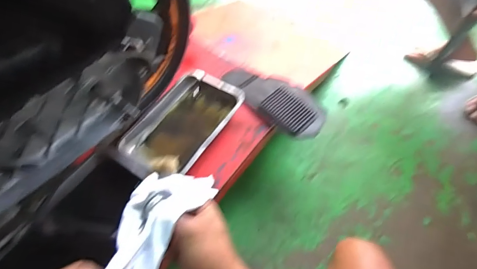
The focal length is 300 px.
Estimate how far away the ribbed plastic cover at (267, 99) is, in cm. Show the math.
Edge pixels: (222, 76), (322, 126)
Actual size ≈ 33.0 cm
Apparent size = √((322 − 222)² + (126 − 76)²) = 112 px
Distance = focal length × actual size / apparent size = 300 × 33.0 / 112 = 88.4 cm
